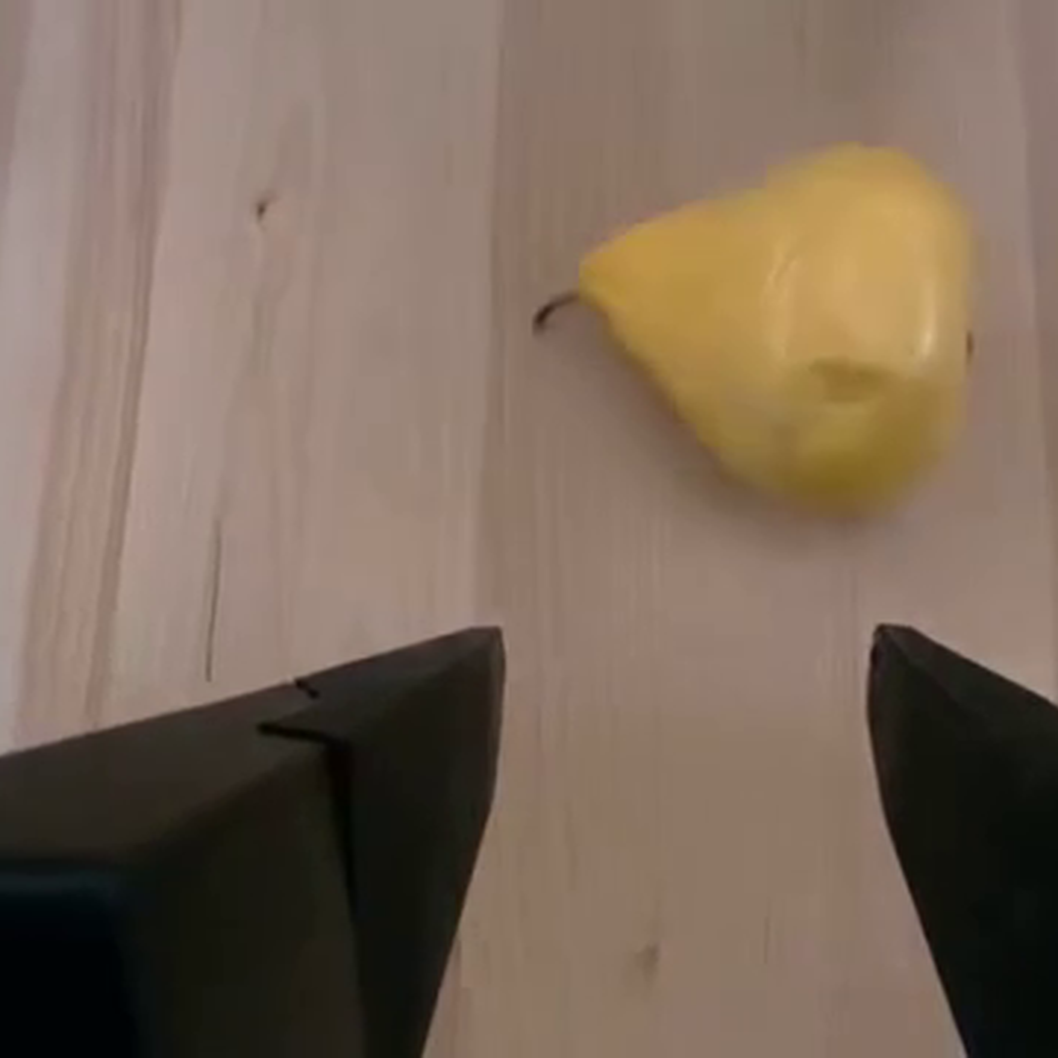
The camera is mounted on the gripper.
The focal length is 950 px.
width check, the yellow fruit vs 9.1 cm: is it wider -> No
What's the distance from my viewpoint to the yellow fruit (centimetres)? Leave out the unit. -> 19.2
